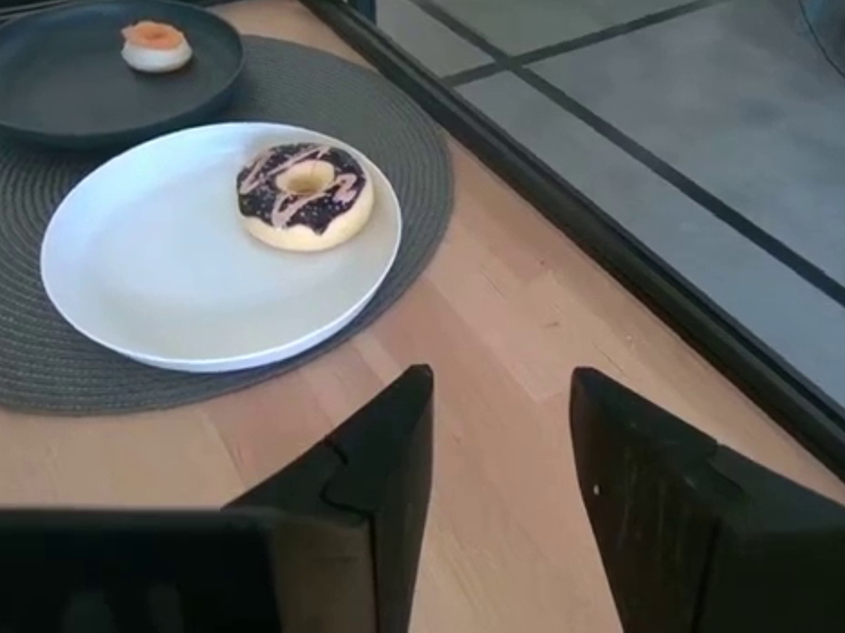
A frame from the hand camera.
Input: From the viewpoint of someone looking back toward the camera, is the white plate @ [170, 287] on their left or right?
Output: Right
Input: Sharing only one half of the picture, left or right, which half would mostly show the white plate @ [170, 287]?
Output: Left
